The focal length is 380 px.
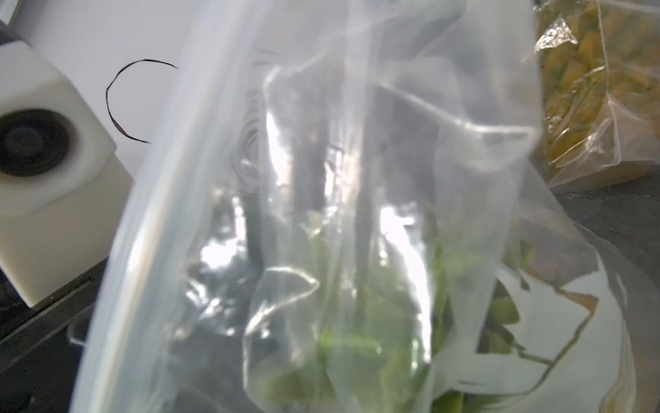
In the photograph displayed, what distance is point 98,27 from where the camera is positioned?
1.920 feet

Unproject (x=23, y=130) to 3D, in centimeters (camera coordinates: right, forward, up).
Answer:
(-7.9, 11.8, 1.8)

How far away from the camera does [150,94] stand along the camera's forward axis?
0.634m

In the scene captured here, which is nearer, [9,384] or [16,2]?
[9,384]

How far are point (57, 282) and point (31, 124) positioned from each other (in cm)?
5.1

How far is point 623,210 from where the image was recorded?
23.4cm

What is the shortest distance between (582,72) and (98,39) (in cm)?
61.2

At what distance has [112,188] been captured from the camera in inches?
5.58

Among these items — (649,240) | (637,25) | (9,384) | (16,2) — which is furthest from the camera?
(16,2)

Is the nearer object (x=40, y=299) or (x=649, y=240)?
(x=40, y=299)

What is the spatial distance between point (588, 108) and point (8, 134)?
23.8 cm

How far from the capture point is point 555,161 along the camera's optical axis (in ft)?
0.676

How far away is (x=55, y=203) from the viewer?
0.428 ft

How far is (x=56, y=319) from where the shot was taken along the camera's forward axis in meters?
0.140

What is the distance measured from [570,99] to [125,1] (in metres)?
0.595

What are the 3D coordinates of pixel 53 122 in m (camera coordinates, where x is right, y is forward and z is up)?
(-0.074, 0.121, 0.021)

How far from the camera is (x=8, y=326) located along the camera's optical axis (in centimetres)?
14.5

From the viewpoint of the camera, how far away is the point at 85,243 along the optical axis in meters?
0.143

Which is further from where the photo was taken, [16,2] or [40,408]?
[16,2]

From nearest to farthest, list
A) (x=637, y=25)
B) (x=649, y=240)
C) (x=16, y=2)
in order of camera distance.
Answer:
(x=637, y=25)
(x=649, y=240)
(x=16, y=2)

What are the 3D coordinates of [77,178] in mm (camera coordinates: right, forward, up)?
(-73, 130, 7)

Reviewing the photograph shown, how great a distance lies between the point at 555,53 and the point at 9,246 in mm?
255
